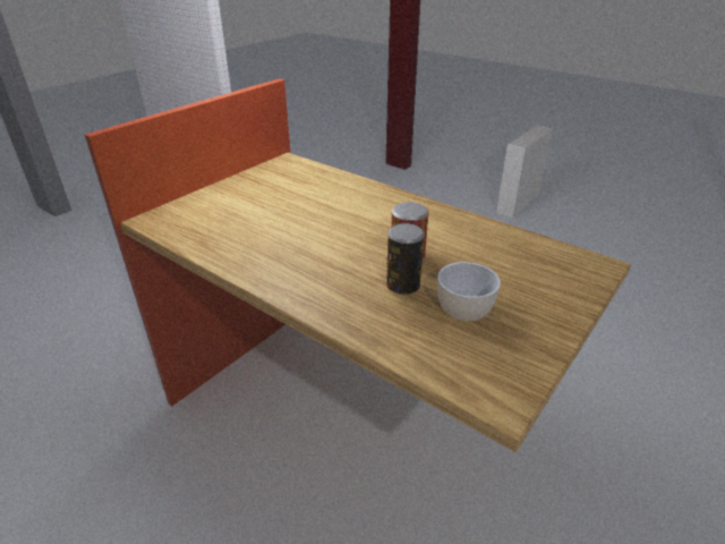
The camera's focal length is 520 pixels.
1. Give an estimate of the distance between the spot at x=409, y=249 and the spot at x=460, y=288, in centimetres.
about 14 cm
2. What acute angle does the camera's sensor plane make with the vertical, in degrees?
about 34 deg
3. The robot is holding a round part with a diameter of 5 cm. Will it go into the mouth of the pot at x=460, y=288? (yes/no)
yes
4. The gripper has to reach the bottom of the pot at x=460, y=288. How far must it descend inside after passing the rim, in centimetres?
about 6 cm
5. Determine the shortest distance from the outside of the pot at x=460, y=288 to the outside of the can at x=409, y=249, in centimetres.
about 4 cm
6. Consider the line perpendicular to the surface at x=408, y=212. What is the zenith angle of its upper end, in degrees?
about 2 deg
